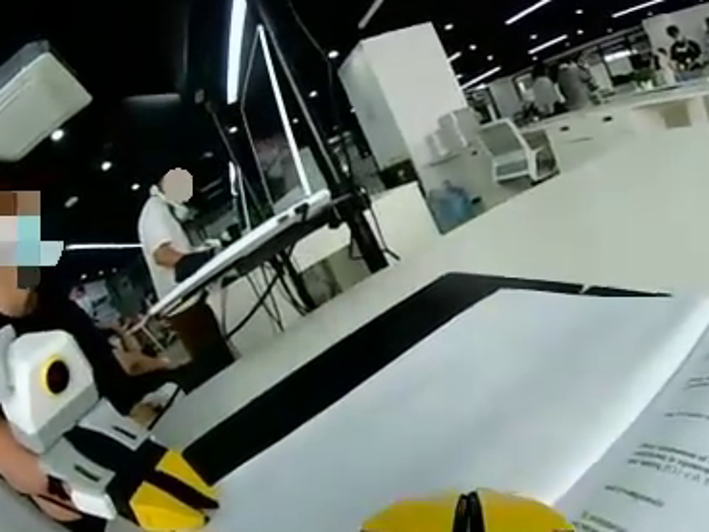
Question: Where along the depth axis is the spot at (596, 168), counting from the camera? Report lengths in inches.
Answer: 22.9 inches

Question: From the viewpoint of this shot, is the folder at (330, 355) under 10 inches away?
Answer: no

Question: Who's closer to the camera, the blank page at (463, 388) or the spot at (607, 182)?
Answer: the blank page at (463, 388)

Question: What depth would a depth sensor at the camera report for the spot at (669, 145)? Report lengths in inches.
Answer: 21.0 inches

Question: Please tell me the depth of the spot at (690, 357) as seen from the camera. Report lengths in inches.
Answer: 4.5 inches

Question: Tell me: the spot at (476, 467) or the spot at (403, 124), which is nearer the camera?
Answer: the spot at (476, 467)

